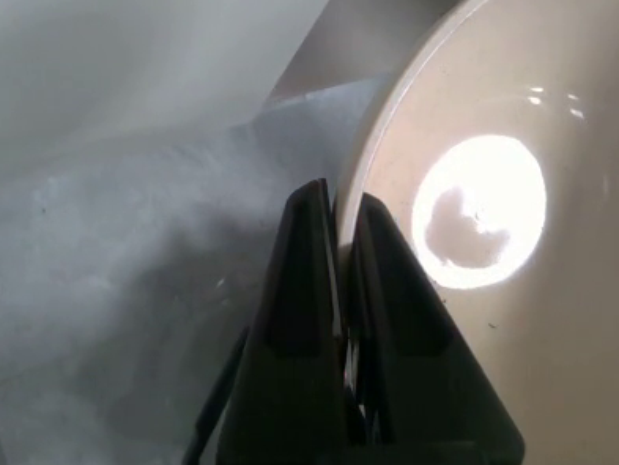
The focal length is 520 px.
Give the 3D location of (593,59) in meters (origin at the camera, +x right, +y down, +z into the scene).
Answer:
(0.080, -0.049, 0.146)

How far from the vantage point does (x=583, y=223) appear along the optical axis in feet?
0.56

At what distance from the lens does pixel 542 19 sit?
0.434ft

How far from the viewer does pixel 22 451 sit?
66.8 centimetres

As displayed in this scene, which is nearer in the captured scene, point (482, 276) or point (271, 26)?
point (482, 276)

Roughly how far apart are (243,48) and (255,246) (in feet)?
1.41

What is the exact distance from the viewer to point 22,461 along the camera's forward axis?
0.67 m

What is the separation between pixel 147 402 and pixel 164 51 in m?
0.55

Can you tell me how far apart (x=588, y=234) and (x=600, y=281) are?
1.6 centimetres

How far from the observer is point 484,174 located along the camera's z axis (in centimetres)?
16.5

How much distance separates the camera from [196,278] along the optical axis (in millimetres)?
747

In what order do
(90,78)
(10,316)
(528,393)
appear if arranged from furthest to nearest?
(10,316), (90,78), (528,393)

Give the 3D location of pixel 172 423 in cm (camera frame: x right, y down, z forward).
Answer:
(-19.7, 27.3, 73.6)

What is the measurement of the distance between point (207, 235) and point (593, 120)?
63.9cm

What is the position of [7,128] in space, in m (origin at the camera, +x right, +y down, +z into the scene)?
(-0.216, -0.074, 0.362)

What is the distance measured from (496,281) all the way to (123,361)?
2.134ft

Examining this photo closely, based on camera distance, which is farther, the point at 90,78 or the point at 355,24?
the point at 355,24

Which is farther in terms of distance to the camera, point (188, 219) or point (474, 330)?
point (188, 219)

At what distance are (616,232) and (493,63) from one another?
0.07 metres

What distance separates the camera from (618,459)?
5.86 inches

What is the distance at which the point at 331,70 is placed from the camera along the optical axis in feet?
2.30

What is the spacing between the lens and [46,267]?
68.0 centimetres

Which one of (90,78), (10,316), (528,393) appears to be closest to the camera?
(528,393)
